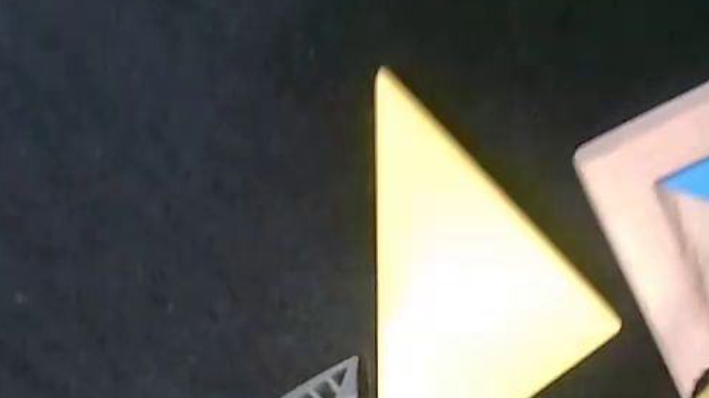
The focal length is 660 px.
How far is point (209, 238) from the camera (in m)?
0.132
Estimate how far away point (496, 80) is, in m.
0.118
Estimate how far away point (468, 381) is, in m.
0.137
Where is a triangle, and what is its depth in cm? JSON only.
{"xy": [485, 314], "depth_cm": 12.9}
